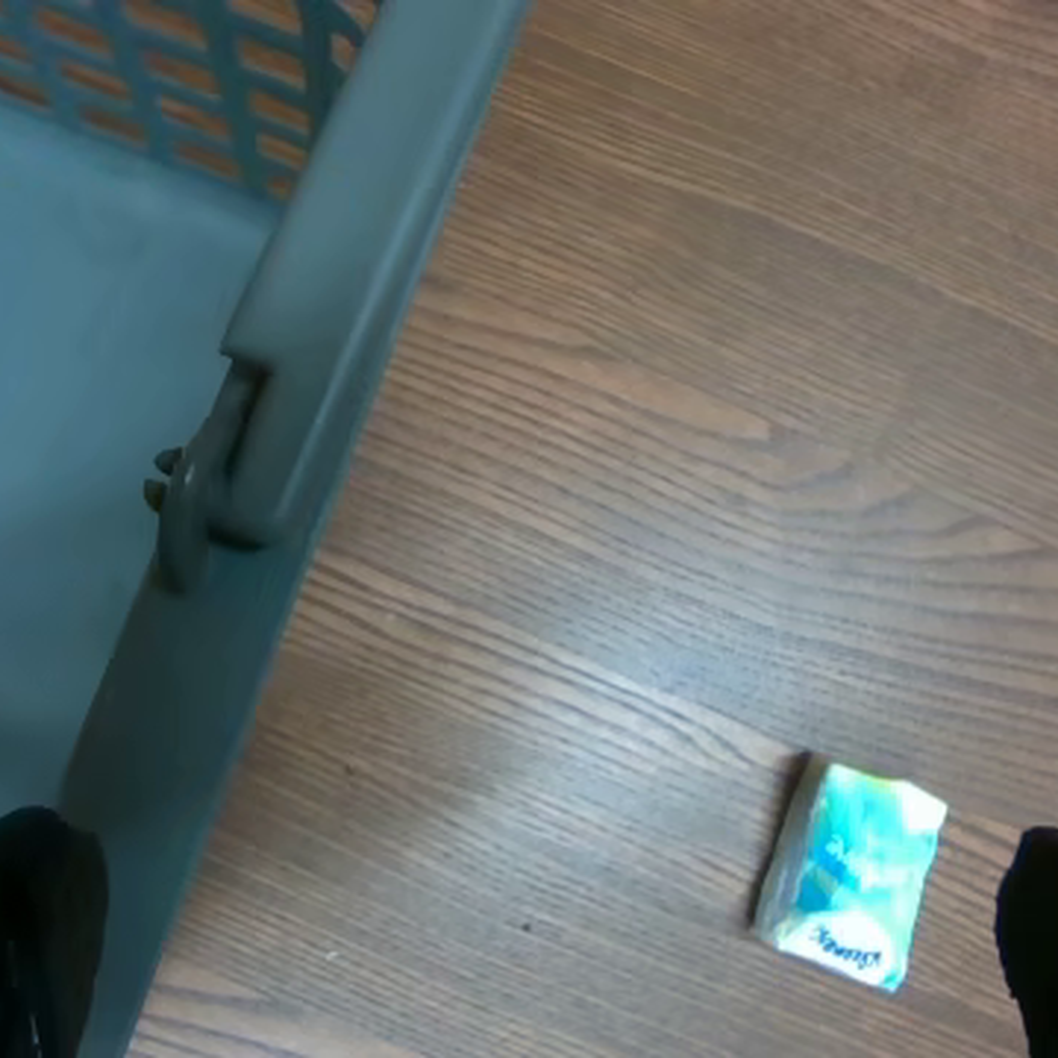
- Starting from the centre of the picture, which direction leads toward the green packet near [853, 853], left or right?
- right
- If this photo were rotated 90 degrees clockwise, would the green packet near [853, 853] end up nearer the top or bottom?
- bottom
